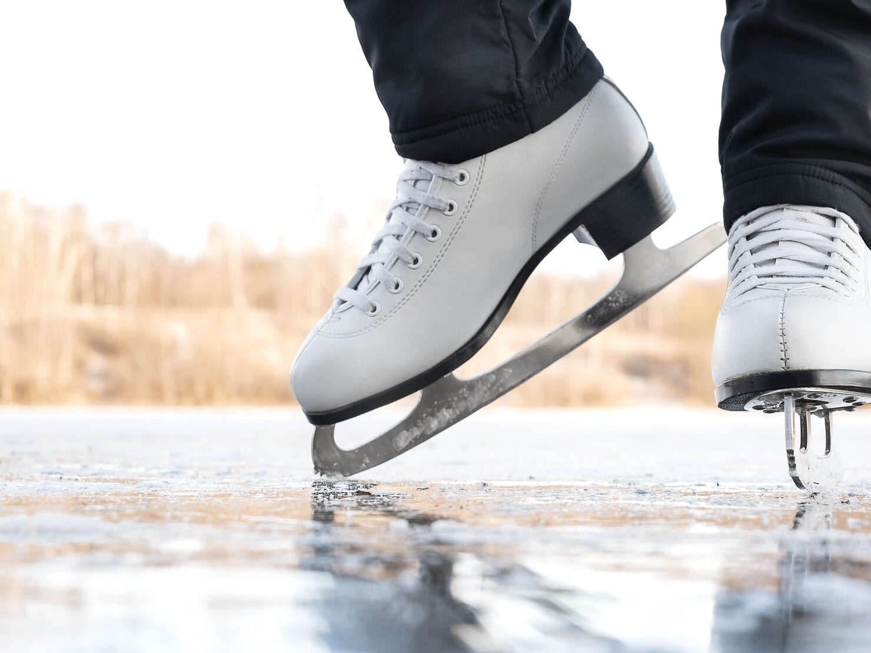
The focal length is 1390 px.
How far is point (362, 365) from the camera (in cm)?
79.7
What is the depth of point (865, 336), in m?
0.715
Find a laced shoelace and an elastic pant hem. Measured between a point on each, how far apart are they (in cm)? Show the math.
Laced shoelace: pixel (395, 234), depth: about 82.2 cm
Elastic pant hem: pixel (807, 195), depth: about 73.4 cm
Difference in the image plane: about 23.0 cm
Depth difference = 82.2 - 73.4 = 8.8 cm
Straight-line distance = sqrt(difference in the image plane^2 + depth difference^2) = sqrt(23.0^2 + 8.8^2) = 24.6 cm
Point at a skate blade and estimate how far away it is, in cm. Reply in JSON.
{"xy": [524, 365], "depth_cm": 85.1}
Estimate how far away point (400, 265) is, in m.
0.818
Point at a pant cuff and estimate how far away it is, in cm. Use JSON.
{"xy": [502, 116], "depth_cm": 80.8}
